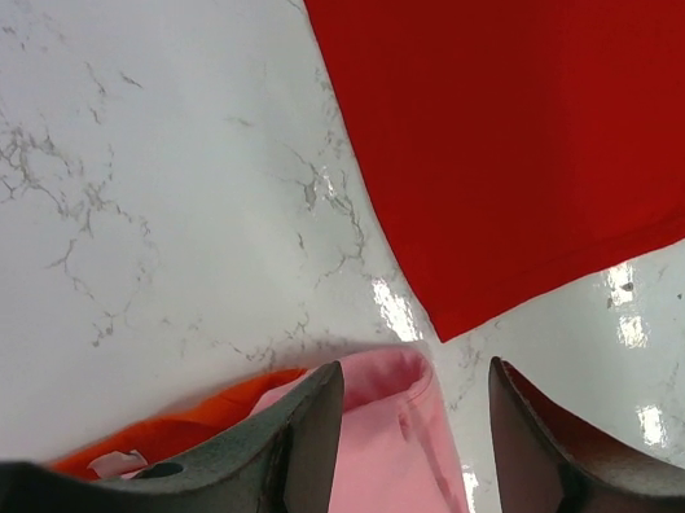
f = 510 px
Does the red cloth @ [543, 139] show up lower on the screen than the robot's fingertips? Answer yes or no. No.
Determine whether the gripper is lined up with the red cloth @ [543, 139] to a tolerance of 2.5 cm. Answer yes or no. No.
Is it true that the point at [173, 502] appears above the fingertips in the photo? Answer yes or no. No.
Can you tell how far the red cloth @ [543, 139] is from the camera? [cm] 21.8 cm.
